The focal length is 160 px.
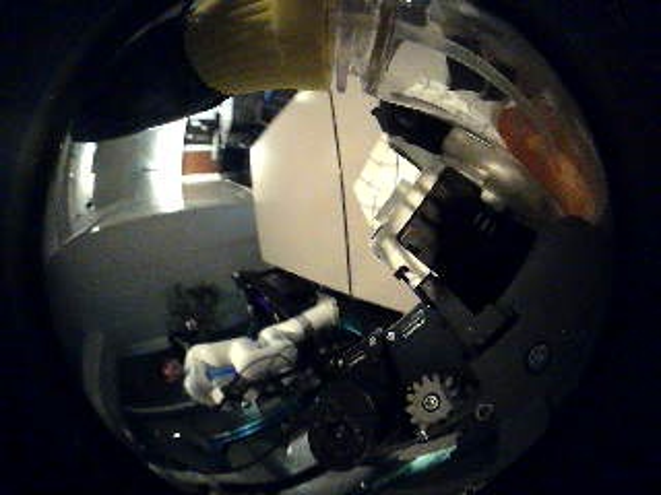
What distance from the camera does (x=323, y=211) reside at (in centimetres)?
52.1

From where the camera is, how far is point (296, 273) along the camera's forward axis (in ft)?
2.42

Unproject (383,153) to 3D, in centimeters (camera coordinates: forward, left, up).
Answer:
(32.6, -13.0, 21.5)

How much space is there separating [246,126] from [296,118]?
5.312 ft

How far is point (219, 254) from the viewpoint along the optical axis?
174.8 cm

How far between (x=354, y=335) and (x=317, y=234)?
45.0 cm

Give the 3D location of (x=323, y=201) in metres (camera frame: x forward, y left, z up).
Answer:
(0.514, 0.018, 0.144)

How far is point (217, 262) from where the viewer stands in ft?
5.72

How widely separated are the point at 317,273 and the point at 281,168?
0.52 m

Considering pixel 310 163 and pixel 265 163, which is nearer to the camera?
pixel 310 163

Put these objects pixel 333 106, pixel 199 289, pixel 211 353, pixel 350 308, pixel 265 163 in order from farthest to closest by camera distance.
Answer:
1. pixel 199 289
2. pixel 265 163
3. pixel 350 308
4. pixel 333 106
5. pixel 211 353

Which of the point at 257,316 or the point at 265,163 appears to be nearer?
the point at 265,163

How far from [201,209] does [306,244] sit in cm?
167.3

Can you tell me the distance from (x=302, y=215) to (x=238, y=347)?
1.707ft

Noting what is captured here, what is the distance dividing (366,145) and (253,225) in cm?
197.2

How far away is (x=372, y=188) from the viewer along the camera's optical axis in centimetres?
36.6

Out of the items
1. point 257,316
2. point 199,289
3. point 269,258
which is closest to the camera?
point 269,258

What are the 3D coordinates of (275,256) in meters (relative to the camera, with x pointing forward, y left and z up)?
(0.897, 0.314, -0.079)

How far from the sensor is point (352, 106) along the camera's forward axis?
35.5cm

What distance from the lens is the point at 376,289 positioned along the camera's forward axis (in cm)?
41.8

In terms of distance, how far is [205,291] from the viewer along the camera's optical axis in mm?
1680

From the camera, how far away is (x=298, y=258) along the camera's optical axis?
0.70m
